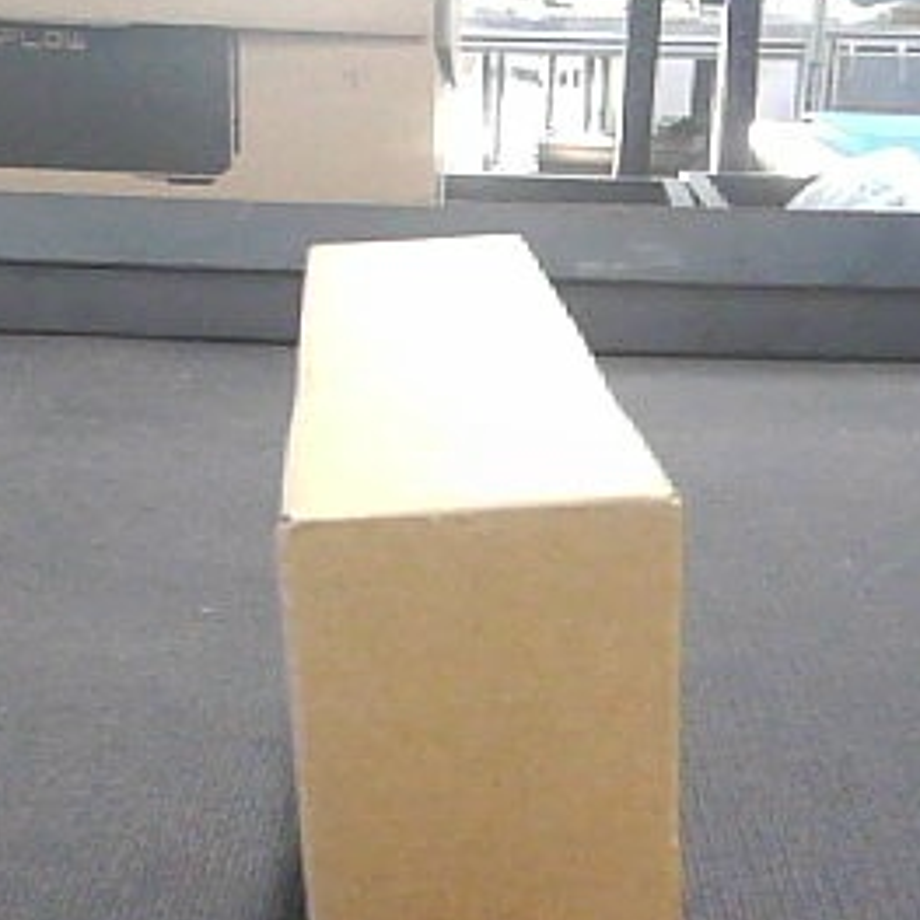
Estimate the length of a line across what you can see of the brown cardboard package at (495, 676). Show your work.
Physical size: about 5.6 cm
Opposite edges: (288, 676), (680, 676)
Size in the image = 680 - 288 = 392 px
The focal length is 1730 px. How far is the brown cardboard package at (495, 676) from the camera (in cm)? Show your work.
Depth = focal length * physical size / size in the image = 1730 * 5.6 / 392 = 24.7 cm
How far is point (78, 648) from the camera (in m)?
0.57
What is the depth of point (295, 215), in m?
0.94
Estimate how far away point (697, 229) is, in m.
0.95
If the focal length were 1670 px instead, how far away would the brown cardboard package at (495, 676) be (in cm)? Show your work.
Depth = focal length * physical size / size in the image = 1670 * 5.6 / 392 = 23.9 cm
